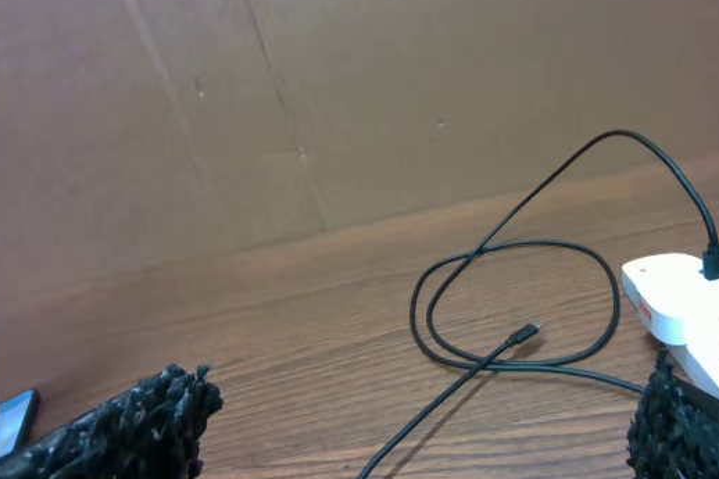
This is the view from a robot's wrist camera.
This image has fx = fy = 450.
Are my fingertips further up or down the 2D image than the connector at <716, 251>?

Down

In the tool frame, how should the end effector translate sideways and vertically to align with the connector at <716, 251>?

Right: 18.2 centimeters / down: 6.0 centimeters

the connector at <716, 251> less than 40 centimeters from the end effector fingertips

Yep

